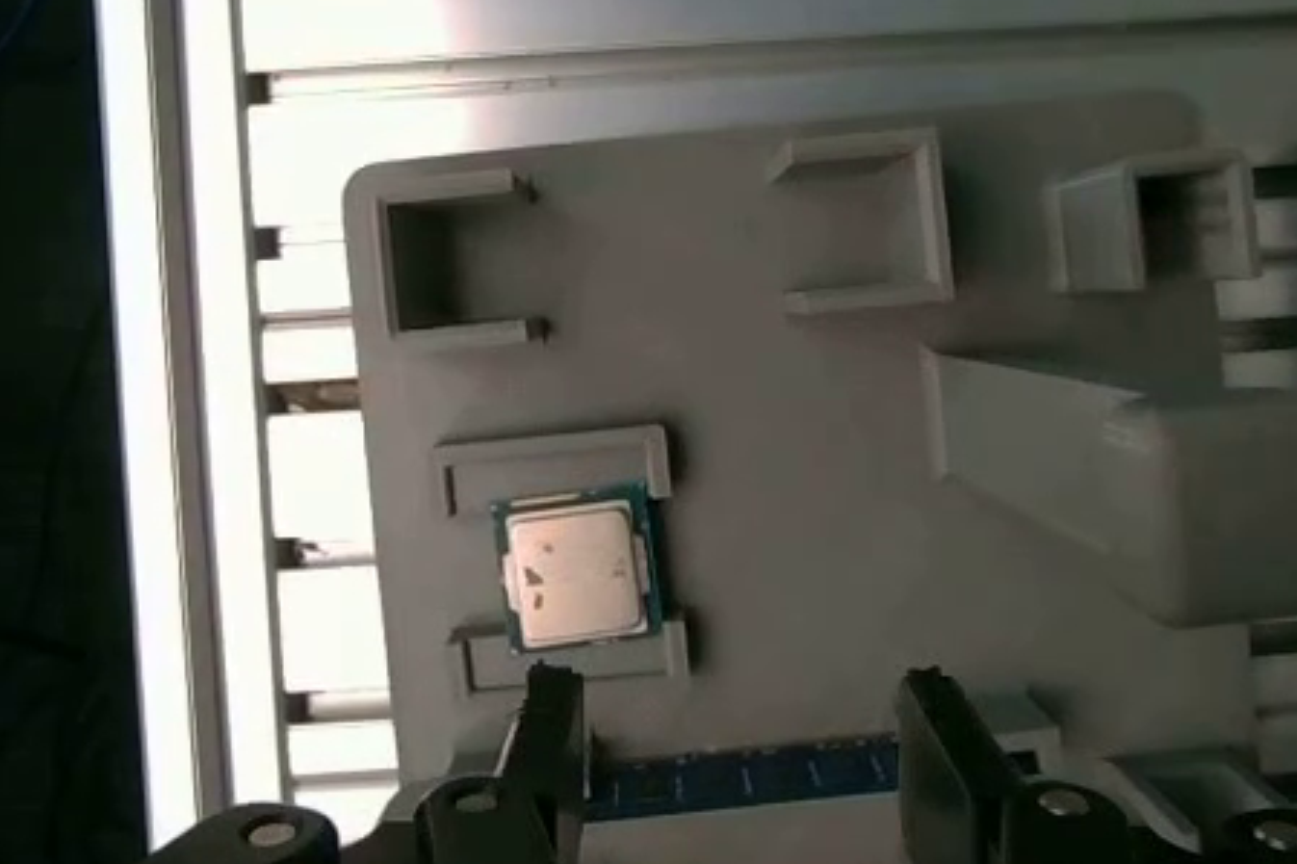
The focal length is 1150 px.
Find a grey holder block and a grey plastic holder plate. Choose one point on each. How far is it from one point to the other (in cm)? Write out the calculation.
Grey holder block: pixel (1168, 238), depth ≈ 27.7 cm
Grey plastic holder plate: pixel (827, 570), depth ≈ 28.8 cm
Difference across the image ≈ 11.7 cm
Depth difference = 28.8 - 27.7 = 1.1 cm
Total distance = sqrt(difference across the image^2 + depth difference^2) = sqrt(11.7^2 + 1.1^2) = 11.8 cm
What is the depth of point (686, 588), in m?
0.287
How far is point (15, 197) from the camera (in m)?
1.102
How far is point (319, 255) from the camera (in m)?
0.293
